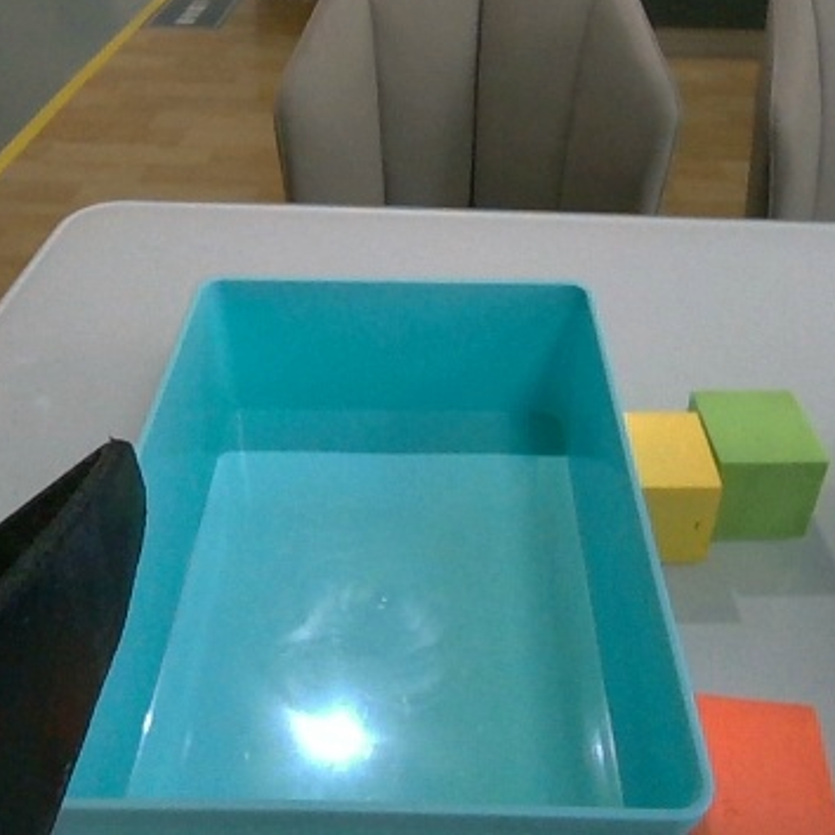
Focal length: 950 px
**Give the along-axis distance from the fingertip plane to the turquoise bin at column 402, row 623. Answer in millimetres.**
264 mm

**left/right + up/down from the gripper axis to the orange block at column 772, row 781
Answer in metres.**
0.127 m to the right, 0.280 m down

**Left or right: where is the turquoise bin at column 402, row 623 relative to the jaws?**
Left

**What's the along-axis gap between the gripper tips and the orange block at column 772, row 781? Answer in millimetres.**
140 mm

